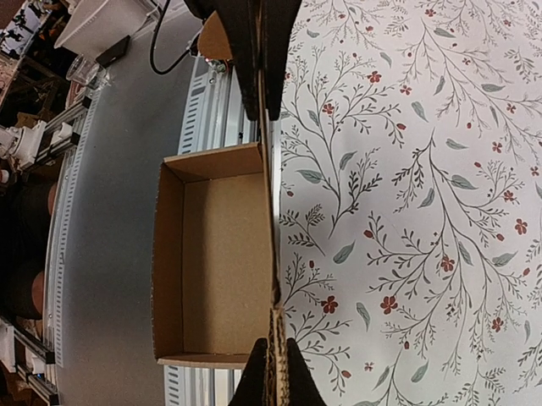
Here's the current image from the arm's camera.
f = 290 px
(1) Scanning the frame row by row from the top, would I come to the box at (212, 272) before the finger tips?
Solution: yes
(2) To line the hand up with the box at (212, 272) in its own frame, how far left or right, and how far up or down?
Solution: left 55 millimeters, then down 78 millimeters
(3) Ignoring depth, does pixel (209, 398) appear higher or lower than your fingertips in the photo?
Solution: lower
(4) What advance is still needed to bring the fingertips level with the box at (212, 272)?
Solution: approximately 141 millimeters
